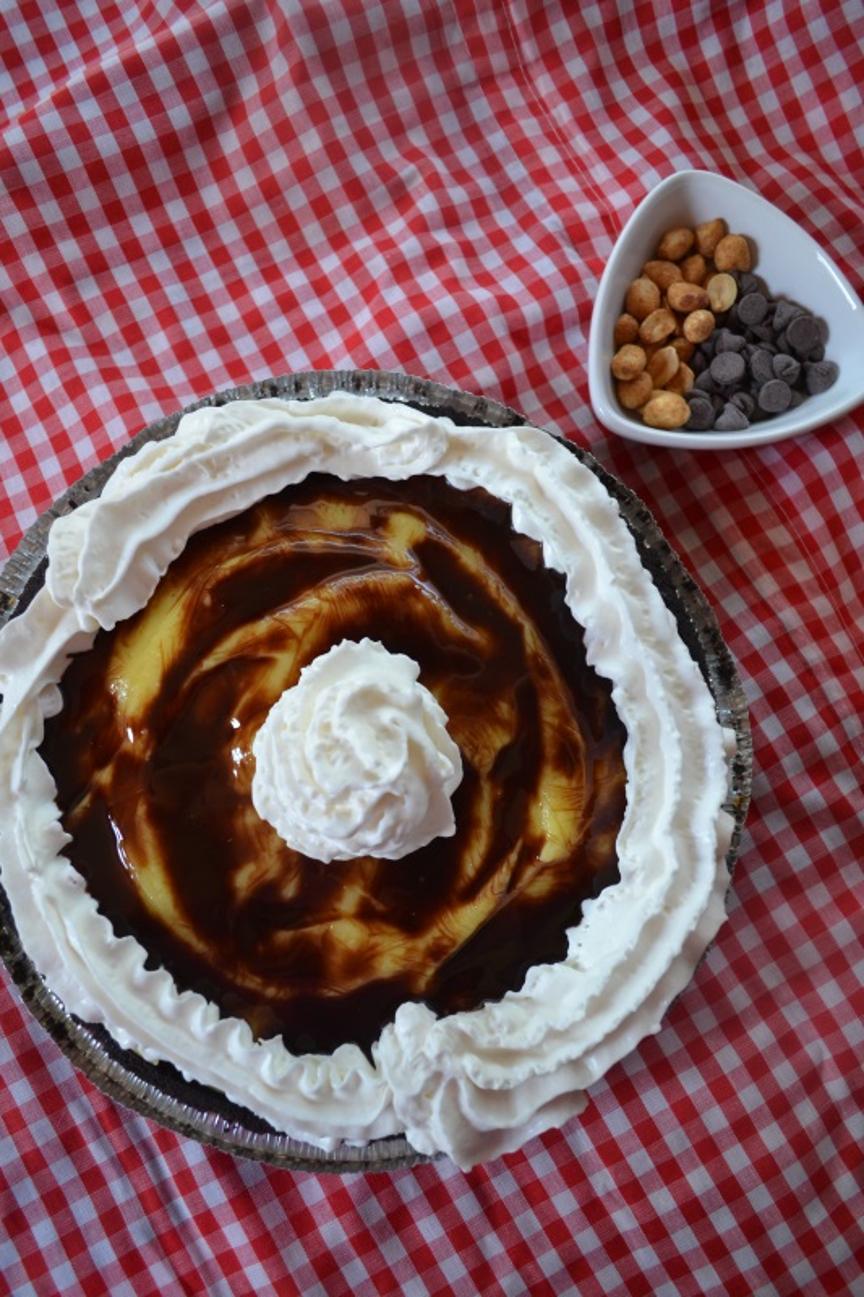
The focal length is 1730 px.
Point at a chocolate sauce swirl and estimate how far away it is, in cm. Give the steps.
Location: (218, 699)
Edges: (111, 918), (568, 612)
Apparent size = √((568 - 111)² + (918 - 612)²) = 550 px
Real size ≈ 15.9 cm
Distance from the camera = focal length × real size / apparent size = 1730 × 15.9 / 550 = 50.0 cm
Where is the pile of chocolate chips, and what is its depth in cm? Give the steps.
Location: (756, 362)
Edges: (694, 432), (803, 307)
Apparent size = √((803 - 694)² + (432 - 307)²) = 166 px
Real size ≈ 5.8 cm
Distance from the camera = focal length × real size / apparent size = 1730 × 5.8 / 166 = 60.4 cm
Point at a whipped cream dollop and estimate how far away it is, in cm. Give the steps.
Location: (357, 757)
Edges: (352, 858), (360, 641)
Apparent size = √((360 - 352)² + (858 - 641)²) = 217 px
Real size ≈ 5.9 cm
Distance from the camera = focal length × real size / apparent size = 1730 × 5.9 / 217 = 47.0 cm
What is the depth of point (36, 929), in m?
0.490
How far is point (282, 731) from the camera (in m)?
0.474
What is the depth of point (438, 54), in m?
0.630
